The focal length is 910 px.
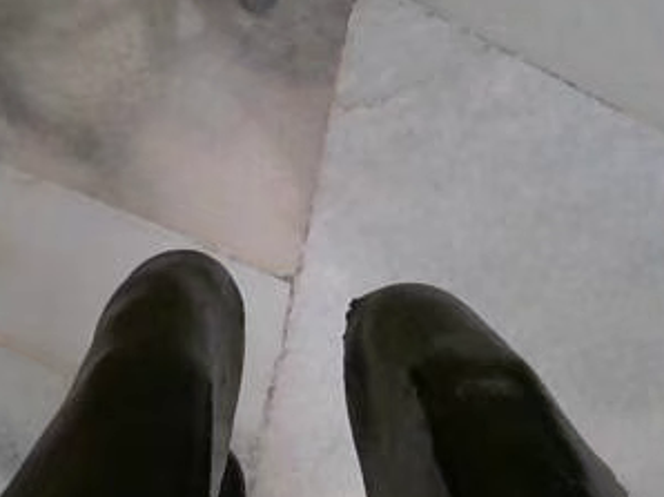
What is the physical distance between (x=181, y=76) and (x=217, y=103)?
33 mm

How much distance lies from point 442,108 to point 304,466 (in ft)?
0.912

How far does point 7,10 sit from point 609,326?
49.6 centimetres

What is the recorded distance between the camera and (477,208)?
0.671m

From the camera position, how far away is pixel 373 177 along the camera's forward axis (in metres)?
0.664

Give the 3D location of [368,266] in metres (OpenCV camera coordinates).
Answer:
(0.024, 0.013, 0.657)

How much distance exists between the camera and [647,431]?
2.199 feet

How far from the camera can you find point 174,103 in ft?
2.141

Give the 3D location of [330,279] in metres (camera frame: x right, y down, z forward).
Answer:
(-0.003, 0.023, 0.653)

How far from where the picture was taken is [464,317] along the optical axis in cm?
8.9

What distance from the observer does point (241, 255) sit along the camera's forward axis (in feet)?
2.120

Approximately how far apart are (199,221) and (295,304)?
9.1 centimetres

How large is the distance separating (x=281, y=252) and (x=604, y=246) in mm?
234

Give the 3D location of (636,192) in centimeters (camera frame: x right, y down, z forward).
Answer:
(21.8, -4.0, 68.7)

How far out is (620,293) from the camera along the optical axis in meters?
0.678

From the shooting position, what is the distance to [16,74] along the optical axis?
2.105 ft

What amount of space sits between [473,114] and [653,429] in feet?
0.849

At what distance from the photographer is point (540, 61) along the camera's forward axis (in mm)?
688
